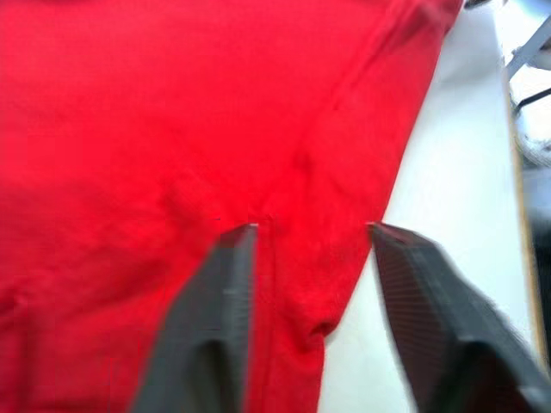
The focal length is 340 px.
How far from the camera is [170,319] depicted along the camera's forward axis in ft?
0.204

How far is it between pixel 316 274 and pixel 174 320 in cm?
7.4

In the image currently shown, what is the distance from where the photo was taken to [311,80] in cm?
19.3

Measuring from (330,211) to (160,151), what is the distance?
8.6 centimetres

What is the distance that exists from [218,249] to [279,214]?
60 mm

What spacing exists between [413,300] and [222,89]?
16.3 cm

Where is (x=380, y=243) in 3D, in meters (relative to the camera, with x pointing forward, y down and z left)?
(0.090, 0.010, -0.028)

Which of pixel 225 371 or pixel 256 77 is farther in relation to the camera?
pixel 256 77

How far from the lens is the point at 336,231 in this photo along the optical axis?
5.61 inches

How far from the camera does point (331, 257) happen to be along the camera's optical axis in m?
0.134

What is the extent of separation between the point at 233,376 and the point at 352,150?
5.00 inches

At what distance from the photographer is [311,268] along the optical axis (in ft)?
0.423

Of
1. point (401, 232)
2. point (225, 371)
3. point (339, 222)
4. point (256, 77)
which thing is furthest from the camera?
point (256, 77)

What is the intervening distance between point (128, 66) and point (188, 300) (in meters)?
0.183

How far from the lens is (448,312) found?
0.061m

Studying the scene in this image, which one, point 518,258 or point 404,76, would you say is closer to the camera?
point 518,258

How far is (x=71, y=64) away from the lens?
19.9 centimetres

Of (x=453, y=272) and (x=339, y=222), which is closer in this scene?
(x=453, y=272)

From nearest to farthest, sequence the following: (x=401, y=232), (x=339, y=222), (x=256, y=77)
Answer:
(x=401, y=232) < (x=339, y=222) < (x=256, y=77)

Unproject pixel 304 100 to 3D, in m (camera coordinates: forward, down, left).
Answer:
(0.184, -0.057, -0.016)

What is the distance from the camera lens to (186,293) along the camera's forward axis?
67mm

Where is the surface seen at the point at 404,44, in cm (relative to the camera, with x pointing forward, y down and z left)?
(22.8, -11.0, -8.8)

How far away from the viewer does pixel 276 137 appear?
0.169 meters
